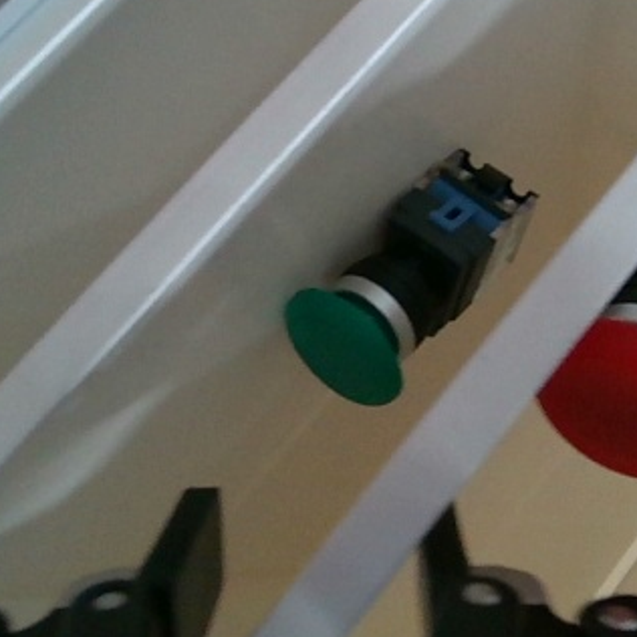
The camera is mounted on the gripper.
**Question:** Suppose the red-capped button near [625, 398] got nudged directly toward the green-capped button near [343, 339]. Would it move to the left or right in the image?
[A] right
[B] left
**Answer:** B

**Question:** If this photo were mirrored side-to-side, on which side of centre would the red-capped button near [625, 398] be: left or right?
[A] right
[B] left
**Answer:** B

